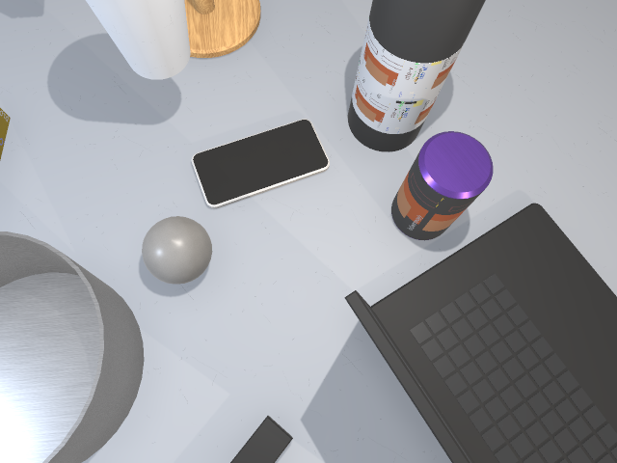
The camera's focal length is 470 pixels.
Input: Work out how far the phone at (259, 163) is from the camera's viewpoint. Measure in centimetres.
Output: In this image, the depth of the phone at (259, 163) is roughly 52.6 cm.
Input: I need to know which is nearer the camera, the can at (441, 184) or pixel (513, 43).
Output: Comparing how far the can at (441, 184) and pixel (513, 43) are from the camera, the nearer is the can at (441, 184).
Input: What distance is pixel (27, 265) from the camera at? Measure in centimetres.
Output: From the lens, pixel (27, 265) is about 45.2 cm away.
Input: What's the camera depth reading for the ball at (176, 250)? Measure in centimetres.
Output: The ball at (176, 250) has a depth from the camera of 43.0 cm.
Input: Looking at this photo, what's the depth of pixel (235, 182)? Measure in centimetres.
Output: The z-distance from the camera to pixel (235, 182) is 51.7 cm.
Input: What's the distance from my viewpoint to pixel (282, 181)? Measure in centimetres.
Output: In this image, the depth of pixel (282, 181) is roughly 52.0 cm.
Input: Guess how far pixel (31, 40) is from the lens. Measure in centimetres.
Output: From the viewpoint of this photo, pixel (31, 40) is 57.7 cm away.
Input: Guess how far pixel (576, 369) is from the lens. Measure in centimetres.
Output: The image puts pixel (576, 369) at a depth of 46.2 cm.
